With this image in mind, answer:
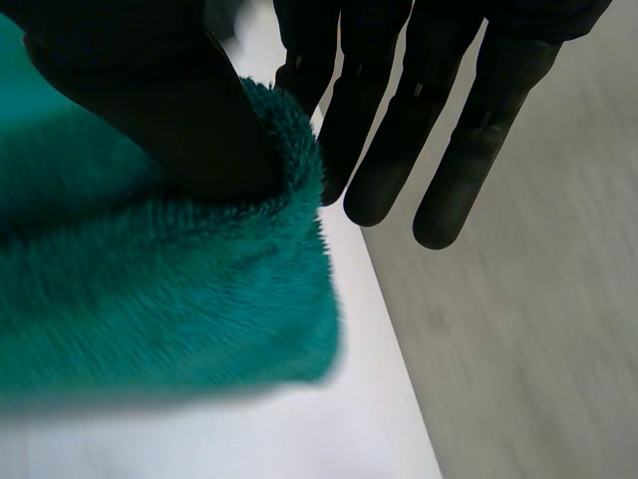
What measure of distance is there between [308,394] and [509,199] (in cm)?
43.1

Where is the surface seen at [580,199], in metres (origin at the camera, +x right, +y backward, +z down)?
(0.370, -0.544, -0.052)

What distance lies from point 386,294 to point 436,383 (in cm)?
15.5

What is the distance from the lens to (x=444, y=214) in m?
0.12

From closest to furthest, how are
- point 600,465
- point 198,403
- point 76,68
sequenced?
point 76,68 < point 198,403 < point 600,465

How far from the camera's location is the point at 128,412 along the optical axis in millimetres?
196

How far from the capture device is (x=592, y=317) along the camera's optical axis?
0.52 meters

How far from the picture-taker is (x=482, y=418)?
0.57 metres

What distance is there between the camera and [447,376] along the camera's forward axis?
0.60 meters

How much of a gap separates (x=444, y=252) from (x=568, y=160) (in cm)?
21.8

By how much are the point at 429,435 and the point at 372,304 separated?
0.22m

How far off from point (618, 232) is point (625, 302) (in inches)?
3.68

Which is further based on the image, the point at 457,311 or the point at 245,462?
the point at 457,311

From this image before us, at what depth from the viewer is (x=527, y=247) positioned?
567 millimetres

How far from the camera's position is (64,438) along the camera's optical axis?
16.8 centimetres

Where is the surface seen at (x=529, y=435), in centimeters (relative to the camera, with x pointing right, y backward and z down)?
(29.7, -53.9, 27.6)

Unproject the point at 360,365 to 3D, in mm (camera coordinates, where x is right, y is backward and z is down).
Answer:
(53, -462, 152)

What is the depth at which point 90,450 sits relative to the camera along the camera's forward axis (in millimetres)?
175

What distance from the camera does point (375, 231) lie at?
26.65 inches

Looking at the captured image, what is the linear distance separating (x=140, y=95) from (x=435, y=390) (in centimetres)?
63.4

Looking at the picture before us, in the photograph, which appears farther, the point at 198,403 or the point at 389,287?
the point at 389,287

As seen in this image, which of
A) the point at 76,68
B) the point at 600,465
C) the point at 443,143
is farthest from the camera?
the point at 443,143

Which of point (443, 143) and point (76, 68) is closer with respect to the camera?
point (76, 68)
